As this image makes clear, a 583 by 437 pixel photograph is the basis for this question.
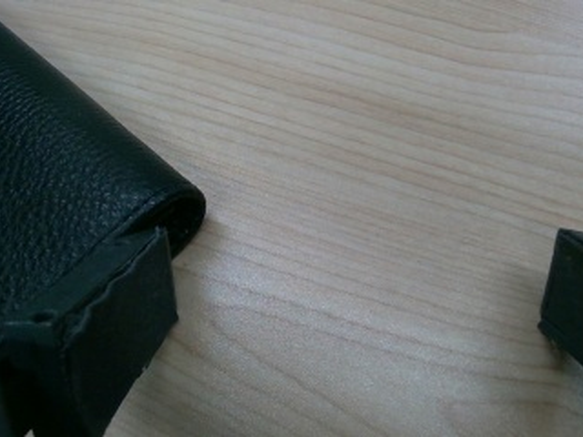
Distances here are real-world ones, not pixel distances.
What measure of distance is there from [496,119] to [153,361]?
11.8 cm

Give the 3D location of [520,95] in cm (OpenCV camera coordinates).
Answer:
(7.4, -4.0, 12.3)

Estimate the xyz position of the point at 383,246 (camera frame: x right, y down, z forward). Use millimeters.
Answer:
(24, 7, 102)

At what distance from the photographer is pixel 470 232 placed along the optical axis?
0.102 meters

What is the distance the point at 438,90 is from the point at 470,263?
2.37 inches

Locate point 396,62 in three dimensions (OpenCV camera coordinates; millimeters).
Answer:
(36, -53, 133)

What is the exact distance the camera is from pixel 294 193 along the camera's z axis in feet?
0.366

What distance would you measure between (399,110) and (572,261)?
6.9 cm

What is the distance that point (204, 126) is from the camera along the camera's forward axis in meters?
0.125

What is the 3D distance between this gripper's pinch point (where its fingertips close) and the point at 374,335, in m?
0.027

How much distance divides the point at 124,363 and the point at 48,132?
0.065 m

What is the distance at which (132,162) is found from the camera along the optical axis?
3.85 inches

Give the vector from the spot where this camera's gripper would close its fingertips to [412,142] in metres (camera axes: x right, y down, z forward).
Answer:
(0.019, -0.031, 0.005)

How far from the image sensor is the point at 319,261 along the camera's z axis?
0.102 meters

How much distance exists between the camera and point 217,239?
0.107 m

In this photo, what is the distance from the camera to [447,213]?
10.5 cm

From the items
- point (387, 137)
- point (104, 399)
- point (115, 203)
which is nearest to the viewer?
point (104, 399)

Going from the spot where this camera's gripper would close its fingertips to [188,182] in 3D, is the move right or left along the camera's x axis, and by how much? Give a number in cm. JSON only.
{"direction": "left", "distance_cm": 4.2}

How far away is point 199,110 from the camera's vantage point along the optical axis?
5.03 inches

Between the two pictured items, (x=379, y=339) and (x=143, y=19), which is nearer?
(x=379, y=339)

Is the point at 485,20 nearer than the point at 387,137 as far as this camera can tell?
No

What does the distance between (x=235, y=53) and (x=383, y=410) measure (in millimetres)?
120

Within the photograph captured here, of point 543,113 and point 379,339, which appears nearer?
point 379,339

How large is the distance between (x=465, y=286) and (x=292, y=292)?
0.142 ft

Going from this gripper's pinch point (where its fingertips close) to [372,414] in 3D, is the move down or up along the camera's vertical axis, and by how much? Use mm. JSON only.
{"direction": "down", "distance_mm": 34}

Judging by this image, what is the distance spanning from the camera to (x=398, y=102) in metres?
0.124

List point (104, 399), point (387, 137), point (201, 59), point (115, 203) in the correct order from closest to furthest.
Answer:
point (104, 399), point (115, 203), point (387, 137), point (201, 59)
